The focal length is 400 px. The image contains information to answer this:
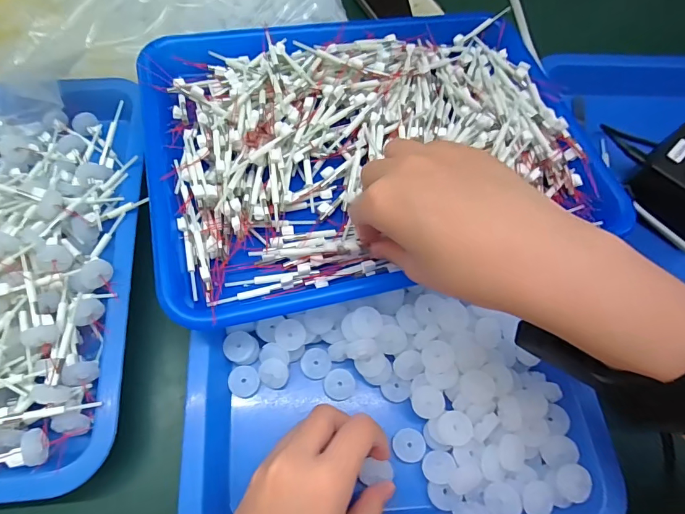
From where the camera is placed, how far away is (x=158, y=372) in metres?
0.285

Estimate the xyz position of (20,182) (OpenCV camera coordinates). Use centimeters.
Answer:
(-25.7, -6.0, 30.8)

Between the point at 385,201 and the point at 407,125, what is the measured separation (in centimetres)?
12.8

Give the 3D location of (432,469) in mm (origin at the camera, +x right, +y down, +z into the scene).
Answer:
(57, 137, 261)

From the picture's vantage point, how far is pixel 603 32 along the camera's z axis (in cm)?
54.8

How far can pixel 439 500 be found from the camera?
0.839 feet

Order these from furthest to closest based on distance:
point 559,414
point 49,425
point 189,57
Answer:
1. point 189,57
2. point 559,414
3. point 49,425

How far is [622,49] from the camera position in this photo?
532 mm

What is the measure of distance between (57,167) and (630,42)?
647mm

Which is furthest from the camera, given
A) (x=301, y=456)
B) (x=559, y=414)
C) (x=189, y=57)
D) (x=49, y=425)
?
(x=189, y=57)

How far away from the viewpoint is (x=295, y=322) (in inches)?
10.92

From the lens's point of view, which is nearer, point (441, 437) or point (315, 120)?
point (441, 437)

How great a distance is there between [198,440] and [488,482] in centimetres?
18.1

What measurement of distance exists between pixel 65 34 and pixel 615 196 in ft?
1.361

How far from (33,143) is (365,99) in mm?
283

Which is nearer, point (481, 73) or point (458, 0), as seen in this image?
point (481, 73)

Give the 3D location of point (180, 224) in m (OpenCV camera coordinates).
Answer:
(-0.110, -0.022, 0.269)

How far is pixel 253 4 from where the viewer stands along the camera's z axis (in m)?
0.341

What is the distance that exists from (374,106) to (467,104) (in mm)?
71

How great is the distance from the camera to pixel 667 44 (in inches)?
20.57

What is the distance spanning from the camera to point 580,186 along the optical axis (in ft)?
1.045

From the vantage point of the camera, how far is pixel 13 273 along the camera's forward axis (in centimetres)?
24.5

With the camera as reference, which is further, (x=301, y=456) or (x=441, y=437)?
(x=441, y=437)
